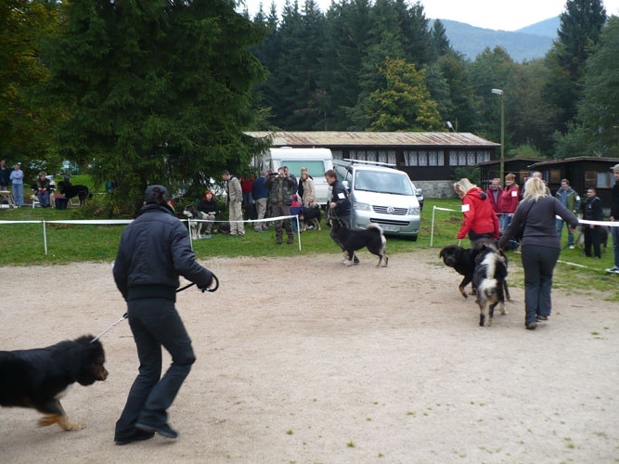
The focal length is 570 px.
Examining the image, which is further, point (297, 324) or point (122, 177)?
point (122, 177)

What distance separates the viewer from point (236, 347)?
6.62 m

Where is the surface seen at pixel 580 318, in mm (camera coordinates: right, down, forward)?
(3679, 1178, 7785)

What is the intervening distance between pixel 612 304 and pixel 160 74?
600 inches

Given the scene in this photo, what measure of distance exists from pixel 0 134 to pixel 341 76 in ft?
140

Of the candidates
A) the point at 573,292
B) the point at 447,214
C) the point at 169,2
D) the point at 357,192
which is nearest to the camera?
the point at 573,292

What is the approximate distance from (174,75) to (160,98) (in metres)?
0.93

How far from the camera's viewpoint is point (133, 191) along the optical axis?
61.6 ft

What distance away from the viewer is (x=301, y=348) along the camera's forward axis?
257 inches

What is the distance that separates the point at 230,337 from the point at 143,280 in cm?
320

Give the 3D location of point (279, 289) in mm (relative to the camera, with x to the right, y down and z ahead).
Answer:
(-523, 1005, 10094)

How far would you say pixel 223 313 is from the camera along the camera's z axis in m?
8.38

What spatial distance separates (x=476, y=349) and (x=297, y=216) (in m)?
9.06

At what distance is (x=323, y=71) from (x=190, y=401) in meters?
60.6

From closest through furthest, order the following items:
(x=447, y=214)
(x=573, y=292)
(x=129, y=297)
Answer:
1. (x=129, y=297)
2. (x=573, y=292)
3. (x=447, y=214)

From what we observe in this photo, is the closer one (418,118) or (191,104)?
(191,104)

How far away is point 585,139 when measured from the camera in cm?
5447

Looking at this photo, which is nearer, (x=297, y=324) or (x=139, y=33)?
(x=297, y=324)

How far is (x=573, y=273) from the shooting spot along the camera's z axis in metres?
11.4

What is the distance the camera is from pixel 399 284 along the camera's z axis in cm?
1038

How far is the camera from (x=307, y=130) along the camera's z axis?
62719 millimetres

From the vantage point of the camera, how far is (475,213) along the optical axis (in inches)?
364

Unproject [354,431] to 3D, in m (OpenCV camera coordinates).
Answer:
(0.34, 1.51, 4.34)
